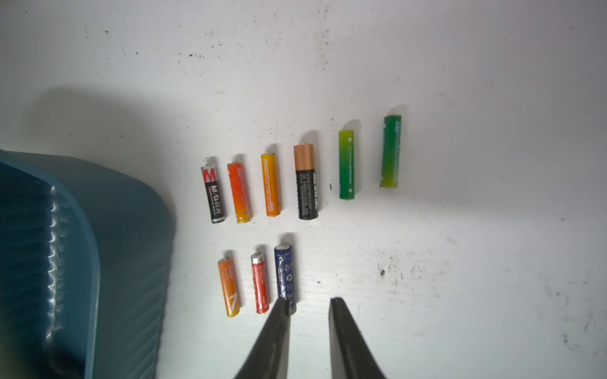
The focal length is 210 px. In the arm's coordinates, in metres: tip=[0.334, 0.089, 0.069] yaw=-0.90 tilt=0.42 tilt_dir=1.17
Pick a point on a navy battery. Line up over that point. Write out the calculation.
Navy battery: at (285, 275)
Spot straight below the gripper: (322, 253)
Offset right in the picture ≈ -0.025 m
Offset up in the picture ≈ -0.014 m
Picture right, in the arm's axes = (cos(yaw), sin(yaw)) = (cos(-0.90), sin(-0.90)) = (0.622, -0.783)
Picture up, in the arm's axes = (-sin(yaw), cos(yaw)) = (0.783, 0.622)
Move = offset right · picture right + offset up · picture up = -0.025 · (0.622, -0.783) + (-0.014) · (0.783, 0.622) = (-0.027, 0.011) m
Target = tip + move = (0.334, 0.089) + (-0.027, 0.011) = (0.307, 0.100) m
Distance to move = √((-0.027)² + 0.011²) = 0.029 m
Lined up already (within 0.02 m)? 0.029 ≥ 0.02, so no
